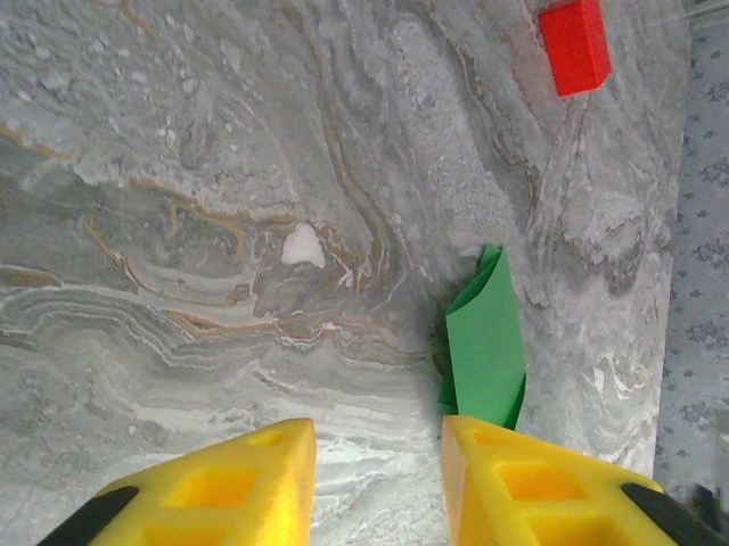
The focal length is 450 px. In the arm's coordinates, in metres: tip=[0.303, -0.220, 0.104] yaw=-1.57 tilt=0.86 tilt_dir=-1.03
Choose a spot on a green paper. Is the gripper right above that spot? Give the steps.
Green paper: pixel (484, 383)
Spot straight below the gripper: (197, 365)
Offset right in the image ≈ 0.172 m
Offset up in the image ≈ -0.040 m
Image right, in the arm's axes = (cos(yaw), sin(yaw)) = (cos(-1.57), sin(-1.57)) = (0.001, -1.000)
Image up, in the arm's axes = (-sin(yaw), cos(yaw)) = (1.000, 0.001)
Move = offset right × image right + offset up × image up = 0.172 × (0.001, -1.000) + (-0.040) × (1.000, 0.001) = (-0.040, -0.172) m
New position = tip + move = (0.303, -0.220) + (-0.040, -0.172) = (0.263, -0.392) m
Distance to move = √((-0.040)² + (-0.172)²) = 0.177 m
Lined up (within 0.02 m)? 0.177 ≥ 0.02, so no
